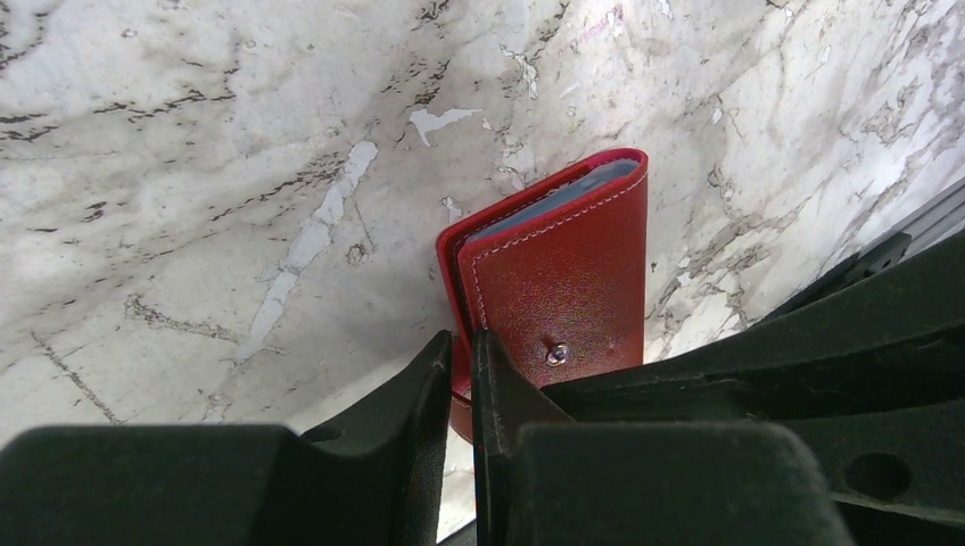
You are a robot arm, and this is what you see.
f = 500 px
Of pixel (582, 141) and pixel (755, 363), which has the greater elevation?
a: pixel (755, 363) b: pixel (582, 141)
a
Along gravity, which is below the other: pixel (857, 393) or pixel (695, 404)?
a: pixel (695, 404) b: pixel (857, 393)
a
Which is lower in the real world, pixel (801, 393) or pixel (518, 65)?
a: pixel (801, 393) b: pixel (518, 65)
b
